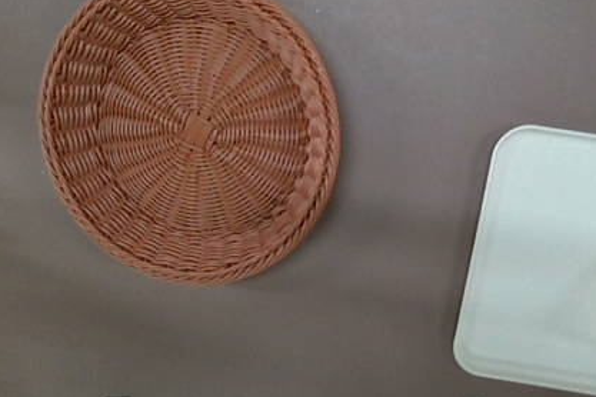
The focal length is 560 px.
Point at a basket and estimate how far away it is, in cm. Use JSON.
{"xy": [190, 114], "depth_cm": 54.4}
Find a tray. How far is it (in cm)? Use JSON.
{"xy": [572, 199], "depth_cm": 54.4}
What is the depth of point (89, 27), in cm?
50.7
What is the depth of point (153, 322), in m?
0.63
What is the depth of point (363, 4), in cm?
52.5
